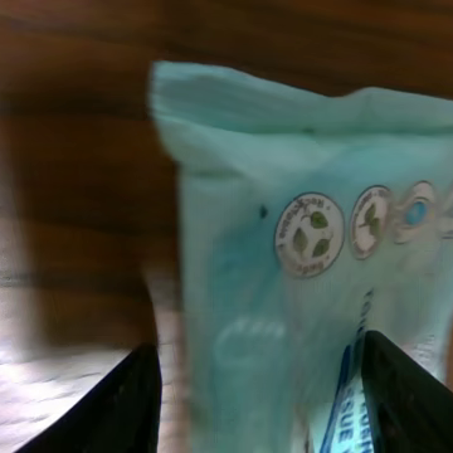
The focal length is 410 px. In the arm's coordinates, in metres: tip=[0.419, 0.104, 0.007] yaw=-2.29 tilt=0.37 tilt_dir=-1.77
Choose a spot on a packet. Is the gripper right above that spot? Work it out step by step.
Packet: pixel (324, 178)
Where the gripper would land: (234, 349)
Gap right in the picture ≈ 0.023 m
Gap up in the picture ≈ 0.043 m
Picture right, in the arm's axes = (cos(yaw), sin(yaw)) = (cos(-2.29), sin(-2.29)) = (-0.659, -0.752)
Picture up, in the arm's axes = (-sin(yaw), cos(yaw)) = (0.752, -0.659)
Move = gap right × picture right + gap up × picture up = 0.023 × (-0.659, -0.752) + 0.043 × (0.752, -0.659) = (0.017, -0.046) m
Goal = tip + move = (0.419, 0.104) + (0.017, -0.046) = (0.436, 0.058) m
Length of the move = √(0.017² + (-0.046)²) = 0.049 m
Lined up (within 0.02 m)? 0.049 ≥ 0.02, so no
